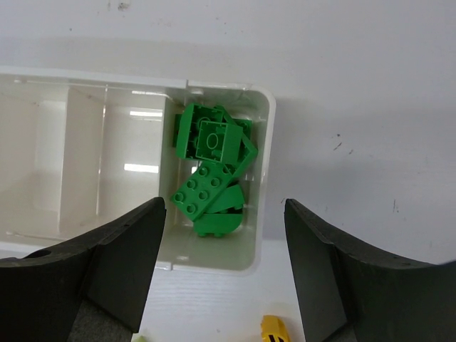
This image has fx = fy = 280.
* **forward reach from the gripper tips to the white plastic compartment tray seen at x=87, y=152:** 10.6 centimeters
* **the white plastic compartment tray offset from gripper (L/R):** left: 13.9 centimeters
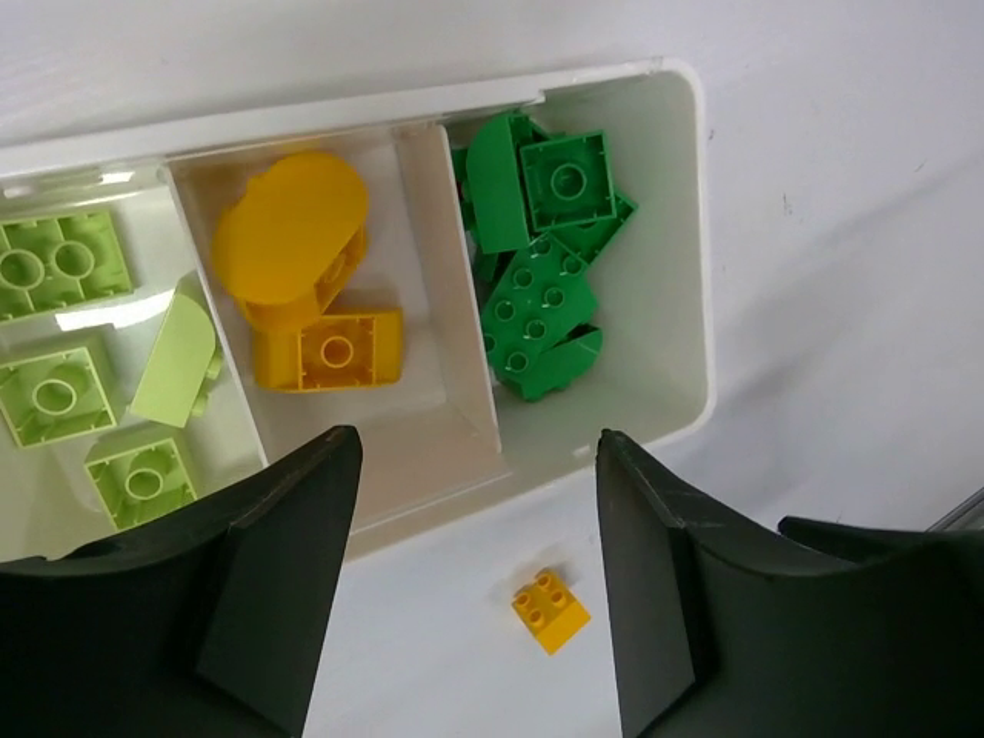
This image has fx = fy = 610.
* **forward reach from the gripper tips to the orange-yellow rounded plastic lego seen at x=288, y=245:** 8.9 centimeters
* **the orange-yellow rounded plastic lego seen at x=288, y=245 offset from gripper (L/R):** left: 6.7 centimeters
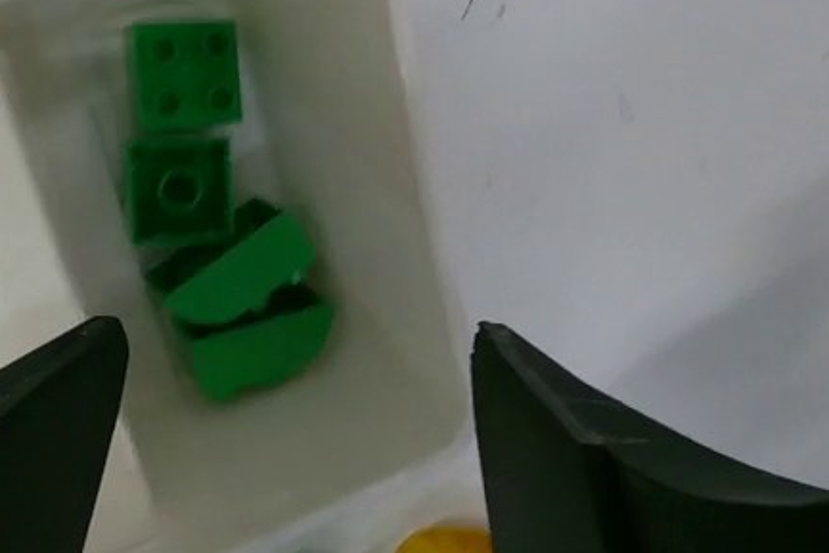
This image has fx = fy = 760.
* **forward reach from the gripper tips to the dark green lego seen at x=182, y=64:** 10.1 centimeters
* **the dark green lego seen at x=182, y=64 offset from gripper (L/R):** left: 3.4 centimeters
